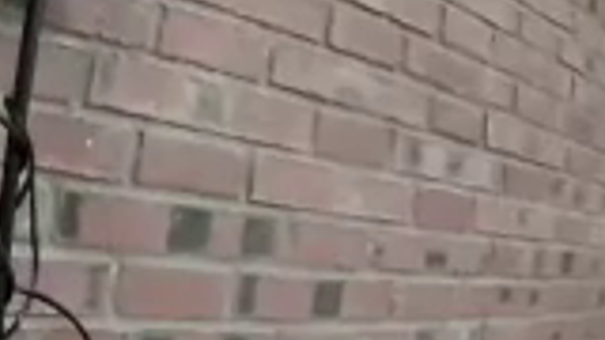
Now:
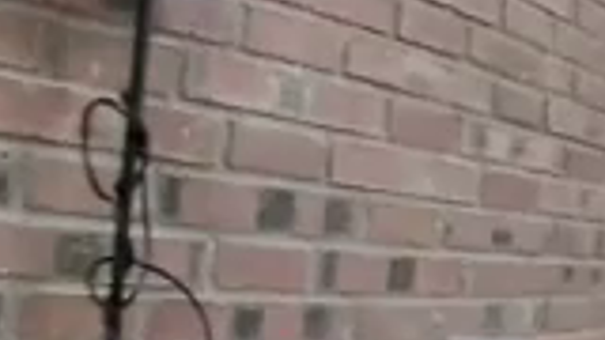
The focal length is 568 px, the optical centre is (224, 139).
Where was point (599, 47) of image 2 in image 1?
[541, 61]
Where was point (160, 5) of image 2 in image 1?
[59, 1]
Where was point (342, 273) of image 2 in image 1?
[261, 298]
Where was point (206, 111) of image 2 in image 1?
[112, 120]
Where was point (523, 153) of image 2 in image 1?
[459, 169]
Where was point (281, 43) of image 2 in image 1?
[200, 48]
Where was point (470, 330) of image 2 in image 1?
out of view
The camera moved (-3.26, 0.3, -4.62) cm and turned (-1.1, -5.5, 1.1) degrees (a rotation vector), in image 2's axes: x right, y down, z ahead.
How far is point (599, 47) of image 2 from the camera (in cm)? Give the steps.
Match in image 1: (541, 61)
Lens distortion: too large to triangulate
Depth: about 82.5 cm
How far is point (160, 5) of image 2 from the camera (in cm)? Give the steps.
Match in image 1: (59, 1)
Lens distortion: small
With the camera's turn undone = (59, 1) rotated by (1.1, 5.5, -1.1) degrees = (113, -5)
Disparity in x = 113 - 160 = -47 px
Pixels from centre = 113 - 224 = -111 px
Depth = (focal length * move right - pixels from centre * move ahead) / disparity = (568 * (-3.26) - (-111) * (-4.62)) / (-47) = (-1851.68 - 512.82) / (-47) = -2364.5 / (-47) = 50.3 cm
